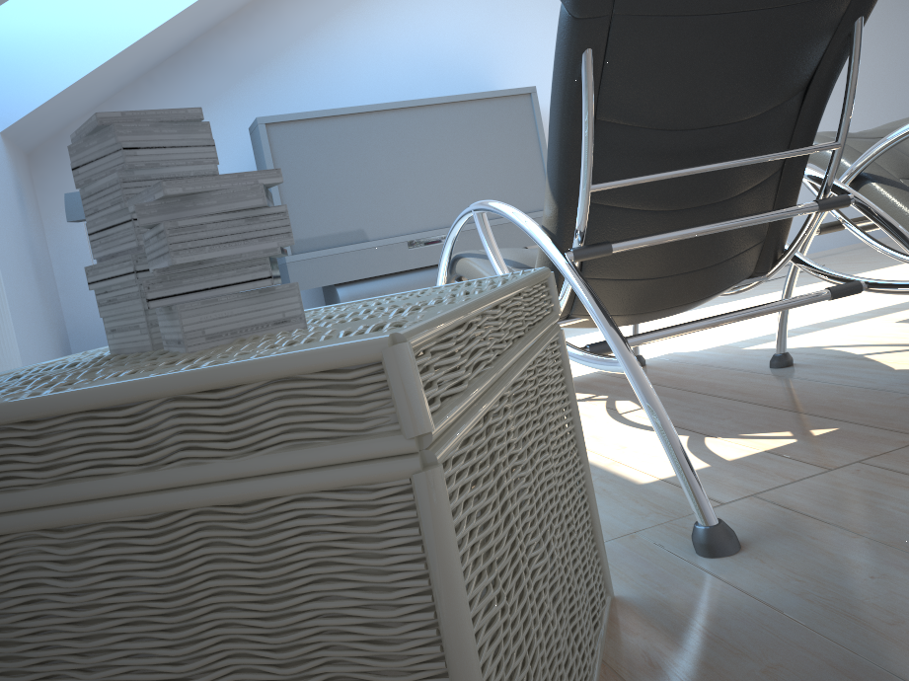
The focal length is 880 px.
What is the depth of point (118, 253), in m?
1.07
